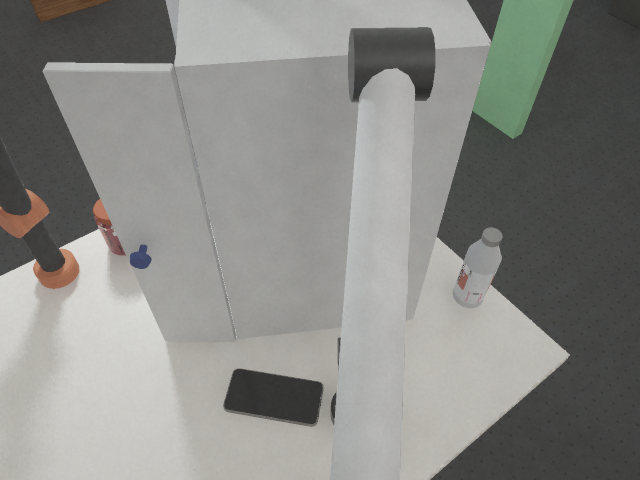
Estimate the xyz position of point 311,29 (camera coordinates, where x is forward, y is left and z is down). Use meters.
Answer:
(0.554, 0.009, -0.216)

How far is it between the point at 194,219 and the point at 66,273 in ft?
1.434

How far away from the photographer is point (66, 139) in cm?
230.2

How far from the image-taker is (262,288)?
2.691ft

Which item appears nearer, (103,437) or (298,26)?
(298,26)

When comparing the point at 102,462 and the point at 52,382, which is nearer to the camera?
the point at 102,462

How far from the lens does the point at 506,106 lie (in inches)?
89.27

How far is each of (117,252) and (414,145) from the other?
0.650m

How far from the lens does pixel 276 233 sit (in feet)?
2.370

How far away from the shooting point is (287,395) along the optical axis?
2.823ft

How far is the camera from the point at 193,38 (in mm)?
542

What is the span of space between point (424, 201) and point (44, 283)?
0.703 m

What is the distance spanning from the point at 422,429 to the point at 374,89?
605 millimetres

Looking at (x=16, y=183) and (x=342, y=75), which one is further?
(x=16, y=183)

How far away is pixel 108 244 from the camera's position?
3.338ft

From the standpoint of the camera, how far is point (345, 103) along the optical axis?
570 millimetres

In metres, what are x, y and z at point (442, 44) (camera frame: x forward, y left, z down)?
(0.538, -0.122, -0.195)
